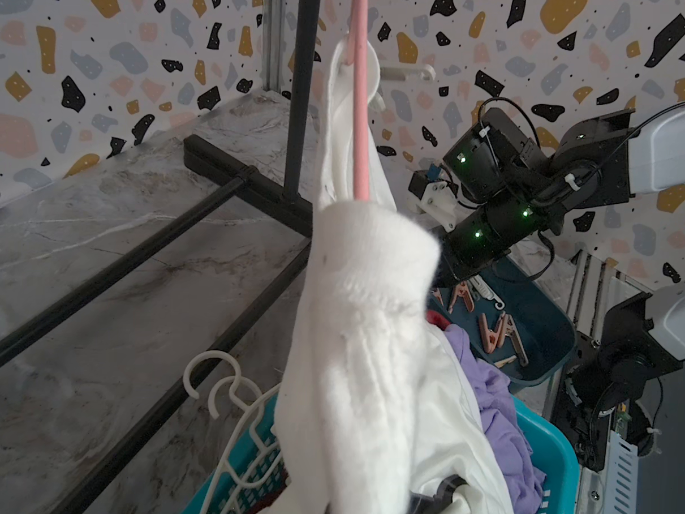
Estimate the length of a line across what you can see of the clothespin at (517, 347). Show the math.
Physical span: about 7.5 cm
Edge pixels: (505, 315), (524, 366)
Span in pixels = sqrt((524 - 505)^2 + (366 - 315)^2) = 54 px
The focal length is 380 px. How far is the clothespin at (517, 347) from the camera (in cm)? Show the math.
Distance = focal length * physical span / span in pixels = 380 * 7.5 / 54 = 52.8 cm
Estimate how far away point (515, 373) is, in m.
0.529
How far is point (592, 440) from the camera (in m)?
0.487
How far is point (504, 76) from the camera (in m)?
0.640
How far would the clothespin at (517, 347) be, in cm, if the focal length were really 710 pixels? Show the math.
Distance = focal length * physical span / span in pixels = 710 * 7.5 / 54 = 98.6 cm
